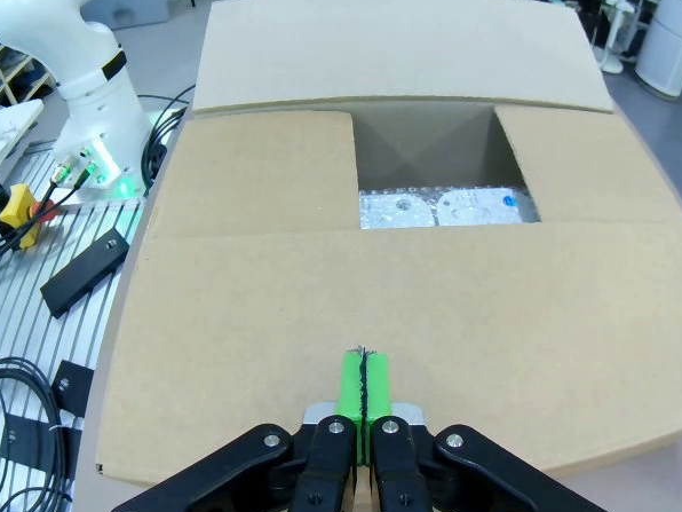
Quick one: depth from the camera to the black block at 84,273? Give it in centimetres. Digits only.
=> 49.7
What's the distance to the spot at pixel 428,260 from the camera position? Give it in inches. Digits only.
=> 7.7
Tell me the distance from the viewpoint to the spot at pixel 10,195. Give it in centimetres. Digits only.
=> 51.5
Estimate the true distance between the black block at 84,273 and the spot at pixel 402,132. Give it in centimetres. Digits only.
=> 45.8
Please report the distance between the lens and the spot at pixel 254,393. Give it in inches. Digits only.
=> 6.2
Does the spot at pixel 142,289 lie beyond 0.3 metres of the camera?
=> no
